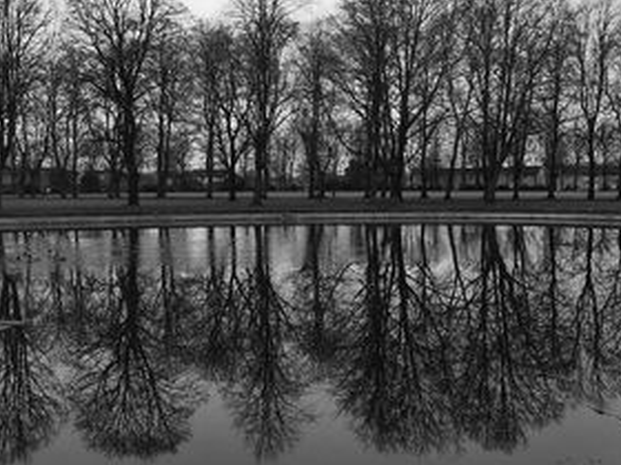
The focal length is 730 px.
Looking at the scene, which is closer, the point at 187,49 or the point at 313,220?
the point at 313,220

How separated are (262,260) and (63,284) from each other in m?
6.19

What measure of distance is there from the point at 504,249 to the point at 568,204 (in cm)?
2246

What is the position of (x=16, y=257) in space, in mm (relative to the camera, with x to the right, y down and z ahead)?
(-8740, 747, 21990)

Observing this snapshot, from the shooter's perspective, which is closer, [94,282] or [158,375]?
[158,375]

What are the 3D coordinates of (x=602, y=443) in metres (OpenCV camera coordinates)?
(2.82, 2.04, 7.05)

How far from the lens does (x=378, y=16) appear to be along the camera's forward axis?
4392 cm

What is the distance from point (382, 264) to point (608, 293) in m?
6.70

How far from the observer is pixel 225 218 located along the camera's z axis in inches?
1430

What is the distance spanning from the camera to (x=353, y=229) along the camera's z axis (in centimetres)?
3313

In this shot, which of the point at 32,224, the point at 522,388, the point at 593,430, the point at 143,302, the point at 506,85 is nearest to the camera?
the point at 593,430

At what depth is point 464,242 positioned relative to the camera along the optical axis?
26.4 meters

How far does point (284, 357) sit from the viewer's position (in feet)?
34.1

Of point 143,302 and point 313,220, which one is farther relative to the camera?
point 313,220

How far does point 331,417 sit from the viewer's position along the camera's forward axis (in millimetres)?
8013

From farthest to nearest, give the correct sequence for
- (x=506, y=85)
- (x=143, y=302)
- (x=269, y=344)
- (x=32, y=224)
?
(x=506, y=85)
(x=32, y=224)
(x=143, y=302)
(x=269, y=344)

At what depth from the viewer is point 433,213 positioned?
3792cm

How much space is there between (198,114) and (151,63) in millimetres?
17119

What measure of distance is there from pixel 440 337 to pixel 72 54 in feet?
136

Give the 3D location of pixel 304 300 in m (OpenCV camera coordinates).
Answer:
(-0.10, 1.34, 14.64)

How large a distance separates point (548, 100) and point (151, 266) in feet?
137

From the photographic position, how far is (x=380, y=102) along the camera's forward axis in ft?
150

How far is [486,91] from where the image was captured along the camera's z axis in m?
46.7
